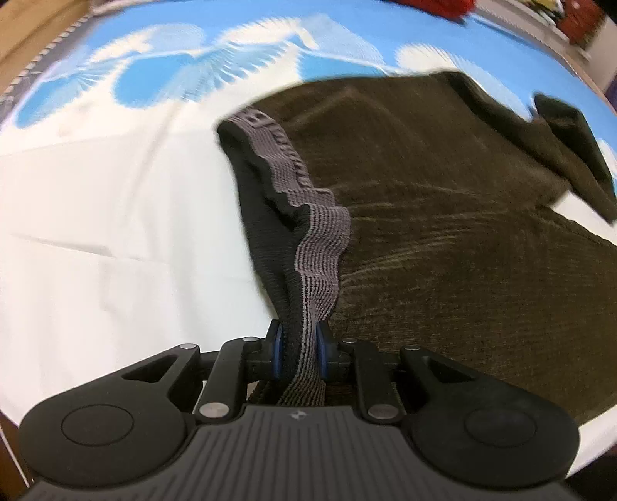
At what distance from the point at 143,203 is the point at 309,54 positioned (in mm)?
312

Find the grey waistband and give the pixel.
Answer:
(309, 239)

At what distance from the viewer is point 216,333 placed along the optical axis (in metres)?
0.195

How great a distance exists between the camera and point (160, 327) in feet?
0.635

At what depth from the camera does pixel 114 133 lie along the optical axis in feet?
0.879

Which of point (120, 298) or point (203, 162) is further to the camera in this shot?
point (203, 162)

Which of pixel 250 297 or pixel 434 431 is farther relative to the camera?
pixel 250 297

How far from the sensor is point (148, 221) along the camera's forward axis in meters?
0.226

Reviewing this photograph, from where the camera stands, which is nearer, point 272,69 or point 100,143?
point 100,143

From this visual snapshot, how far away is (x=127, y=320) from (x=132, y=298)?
1.8 cm

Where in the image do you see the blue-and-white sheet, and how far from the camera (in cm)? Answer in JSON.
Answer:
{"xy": [116, 231], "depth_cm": 22.1}

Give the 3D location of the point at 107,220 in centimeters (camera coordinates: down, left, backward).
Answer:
(-3.5, 18.5, -22.4)

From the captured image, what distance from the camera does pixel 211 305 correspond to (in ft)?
0.666

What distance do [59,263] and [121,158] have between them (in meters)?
0.130

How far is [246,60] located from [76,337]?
0.391 metres

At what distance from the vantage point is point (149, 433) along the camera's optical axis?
4.7 centimetres

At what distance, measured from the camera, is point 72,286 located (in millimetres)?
199

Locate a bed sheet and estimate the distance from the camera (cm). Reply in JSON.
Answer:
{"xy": [96, 231], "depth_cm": 22.0}

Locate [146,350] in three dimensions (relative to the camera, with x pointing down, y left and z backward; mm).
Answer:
(71, 118, -186)

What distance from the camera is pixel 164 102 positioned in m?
0.288
